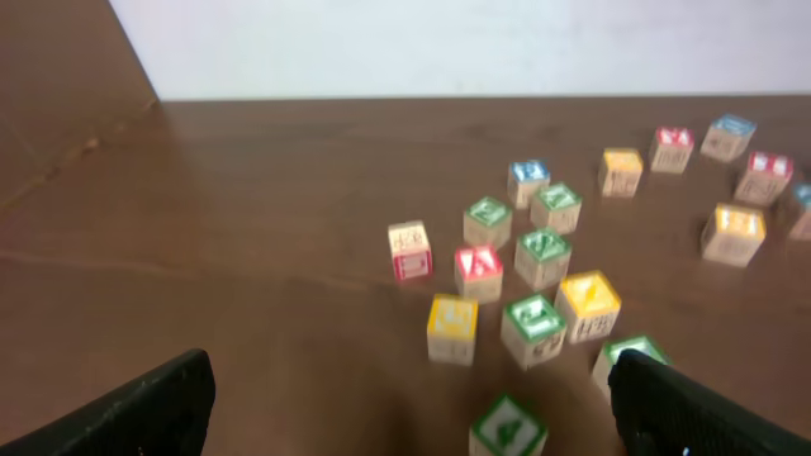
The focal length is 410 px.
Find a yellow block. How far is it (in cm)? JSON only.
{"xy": [454, 310], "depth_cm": 27.1}
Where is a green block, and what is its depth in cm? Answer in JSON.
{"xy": [534, 316], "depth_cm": 26.4}
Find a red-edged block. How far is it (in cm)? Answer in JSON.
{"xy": [769, 164], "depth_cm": 35.6}
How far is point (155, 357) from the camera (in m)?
0.301
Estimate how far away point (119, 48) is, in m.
0.593
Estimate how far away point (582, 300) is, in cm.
26.9
